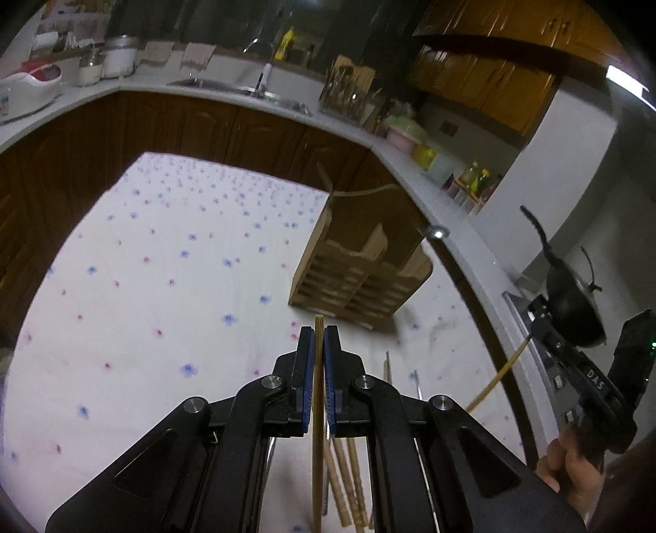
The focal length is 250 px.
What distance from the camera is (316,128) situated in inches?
42.56

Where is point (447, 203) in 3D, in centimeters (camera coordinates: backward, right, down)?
(-94.9, 54.9, -29.8)

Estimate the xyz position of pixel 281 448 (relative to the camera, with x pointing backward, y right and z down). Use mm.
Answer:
(-205, -36, 173)

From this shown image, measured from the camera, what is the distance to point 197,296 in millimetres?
284

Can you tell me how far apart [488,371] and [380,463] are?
1.634 ft

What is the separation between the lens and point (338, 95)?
1.254 m

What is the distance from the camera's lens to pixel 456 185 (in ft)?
3.427

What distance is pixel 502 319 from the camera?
1.512 ft

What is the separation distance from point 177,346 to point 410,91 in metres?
2.186

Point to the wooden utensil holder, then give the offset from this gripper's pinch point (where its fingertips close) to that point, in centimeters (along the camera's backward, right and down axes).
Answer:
(356,279), offset (-16.8, 4.5, -2.7)

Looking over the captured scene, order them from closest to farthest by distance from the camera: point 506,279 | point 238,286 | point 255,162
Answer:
point 238,286, point 506,279, point 255,162

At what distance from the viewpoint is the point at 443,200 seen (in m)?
0.952

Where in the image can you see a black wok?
[574, 312]

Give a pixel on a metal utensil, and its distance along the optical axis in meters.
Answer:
(436, 233), 0.310 meters

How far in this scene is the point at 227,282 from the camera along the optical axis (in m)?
0.319

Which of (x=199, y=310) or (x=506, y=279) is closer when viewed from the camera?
(x=199, y=310)

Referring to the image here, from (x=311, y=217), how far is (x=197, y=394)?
392mm

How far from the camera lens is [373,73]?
1.212 m

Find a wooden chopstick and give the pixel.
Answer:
[315,430]

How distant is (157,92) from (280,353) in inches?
50.27

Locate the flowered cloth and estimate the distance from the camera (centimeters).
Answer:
(163,267), 28.7 centimeters
